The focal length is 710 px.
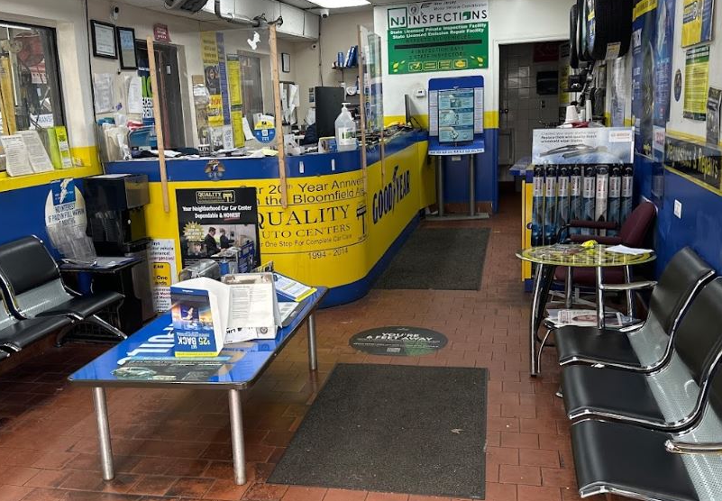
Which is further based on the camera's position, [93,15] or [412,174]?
[412,174]

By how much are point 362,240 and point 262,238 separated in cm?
89

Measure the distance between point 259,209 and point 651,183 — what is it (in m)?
2.75

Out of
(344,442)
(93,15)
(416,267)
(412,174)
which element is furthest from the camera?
(412,174)

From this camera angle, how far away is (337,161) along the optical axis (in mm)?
5477

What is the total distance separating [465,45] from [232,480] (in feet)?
25.2

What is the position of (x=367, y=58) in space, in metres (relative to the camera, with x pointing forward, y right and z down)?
(7.22, 0.06, -1.97)

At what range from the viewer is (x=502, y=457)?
3.33 m

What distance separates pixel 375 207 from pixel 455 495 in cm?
363

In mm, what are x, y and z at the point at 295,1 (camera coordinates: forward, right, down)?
(9155, -866, -3269)

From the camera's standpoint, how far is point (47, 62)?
209 inches

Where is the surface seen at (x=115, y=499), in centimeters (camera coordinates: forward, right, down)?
(306, -108, 109)

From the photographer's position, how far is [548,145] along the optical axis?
527 cm

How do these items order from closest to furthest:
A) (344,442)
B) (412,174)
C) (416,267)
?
1. (344,442)
2. (416,267)
3. (412,174)

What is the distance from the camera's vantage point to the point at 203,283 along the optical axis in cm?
324

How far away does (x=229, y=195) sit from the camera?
539cm

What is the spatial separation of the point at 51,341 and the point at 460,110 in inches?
245

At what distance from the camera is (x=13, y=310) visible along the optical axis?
172 inches

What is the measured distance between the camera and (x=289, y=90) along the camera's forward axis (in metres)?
10.2

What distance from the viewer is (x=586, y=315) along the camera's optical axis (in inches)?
155

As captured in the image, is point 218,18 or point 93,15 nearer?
point 93,15

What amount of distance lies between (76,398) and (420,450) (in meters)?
2.11

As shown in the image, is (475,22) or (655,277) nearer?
(655,277)
